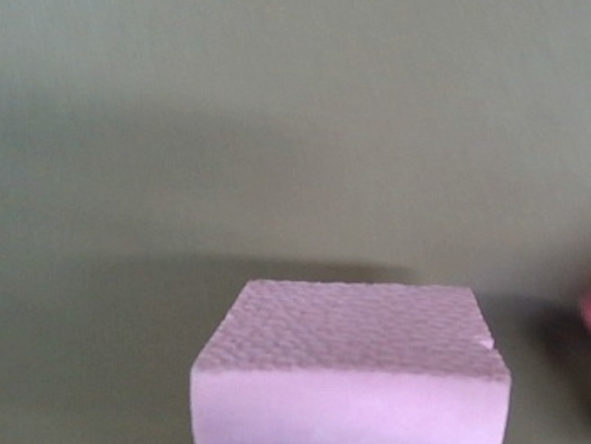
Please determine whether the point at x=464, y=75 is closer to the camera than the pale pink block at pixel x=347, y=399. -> No
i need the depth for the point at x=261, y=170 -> 210 mm
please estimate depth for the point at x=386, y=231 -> 207 mm
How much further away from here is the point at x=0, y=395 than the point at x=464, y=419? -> 116 mm
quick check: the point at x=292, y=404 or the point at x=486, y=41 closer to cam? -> The point at x=292, y=404
